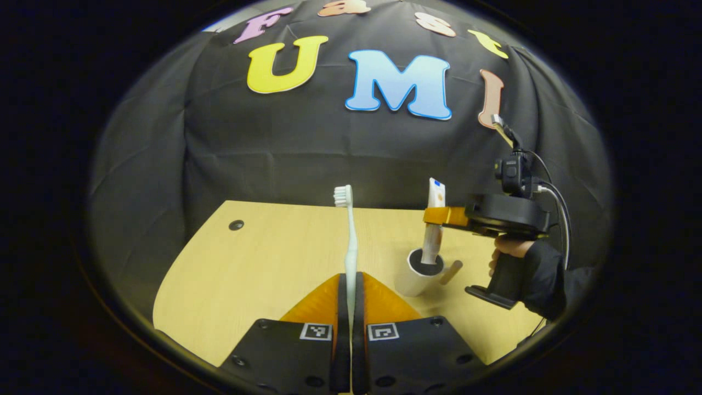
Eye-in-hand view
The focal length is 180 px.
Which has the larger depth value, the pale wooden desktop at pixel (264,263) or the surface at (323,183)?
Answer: Probably the surface at (323,183).
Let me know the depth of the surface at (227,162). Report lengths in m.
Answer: 0.675 meters from the camera.
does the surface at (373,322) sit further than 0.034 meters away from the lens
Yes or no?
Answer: Yes.
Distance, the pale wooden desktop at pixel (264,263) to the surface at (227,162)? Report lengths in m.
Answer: About 0.614 meters, straight-line.
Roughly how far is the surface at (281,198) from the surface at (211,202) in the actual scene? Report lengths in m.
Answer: I'd say 0.477 meters.
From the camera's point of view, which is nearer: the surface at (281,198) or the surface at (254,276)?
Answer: The surface at (254,276) is the nearer one.
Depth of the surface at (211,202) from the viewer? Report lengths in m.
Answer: 0.766 meters, roughly.
